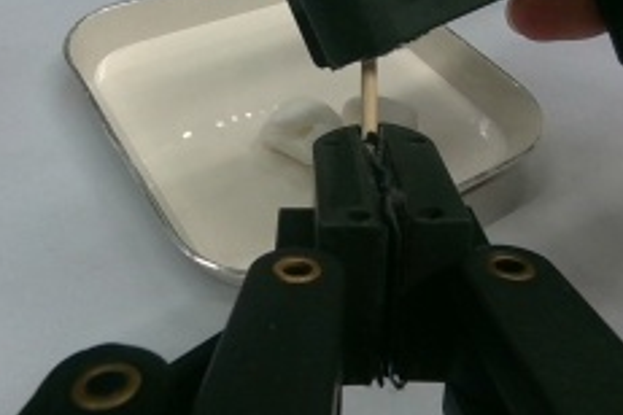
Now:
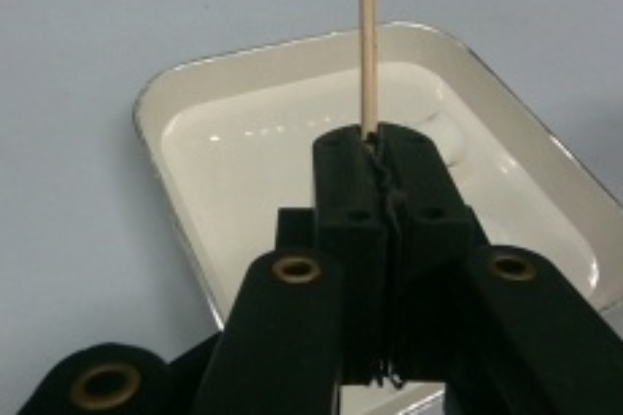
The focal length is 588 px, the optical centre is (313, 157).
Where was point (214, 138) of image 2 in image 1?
[146, 71]
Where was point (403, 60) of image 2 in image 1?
out of view
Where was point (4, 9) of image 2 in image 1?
out of view
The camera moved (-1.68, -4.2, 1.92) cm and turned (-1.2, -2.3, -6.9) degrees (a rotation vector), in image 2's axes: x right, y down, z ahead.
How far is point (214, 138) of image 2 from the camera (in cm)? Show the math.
In image 1: (146, 71)
Lens distortion: small
Corrected for the turn = (146, 71) rotated by (1.2, 2.3, 6.9) degrees = (183, 41)
Shift in y = 41 - 138 = -97 px
Pixels from centre = 41 - 157 = -116 px
Depth = (focal length * move down - pixels from centre * move ahead) / shift = (588 * (-4.2) - (-116) * 1.92) / (-97) = (-2469.6 - (-222.72)) / (-97) = -2246.88 / (-97) = 23.2 cm
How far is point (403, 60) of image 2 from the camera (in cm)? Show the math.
In image 1: out of view, so can't triangulate
Depth ~ 27.7 cm
